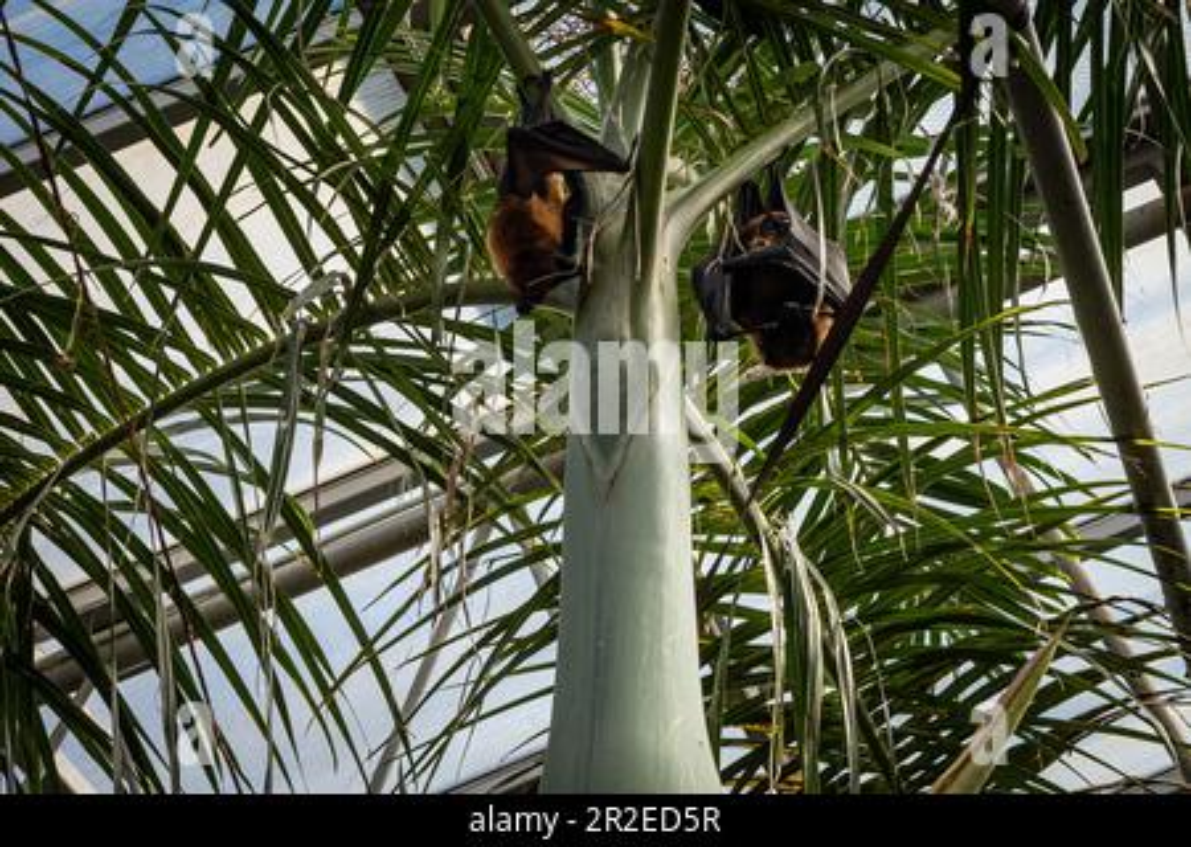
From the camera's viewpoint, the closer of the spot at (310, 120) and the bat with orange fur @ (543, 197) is the bat with orange fur @ (543, 197).
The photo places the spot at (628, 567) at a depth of 8 feet.
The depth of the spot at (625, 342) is 8 feet.
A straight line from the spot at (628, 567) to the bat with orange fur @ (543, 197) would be 2 feet long.
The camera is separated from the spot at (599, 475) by 8 feet.
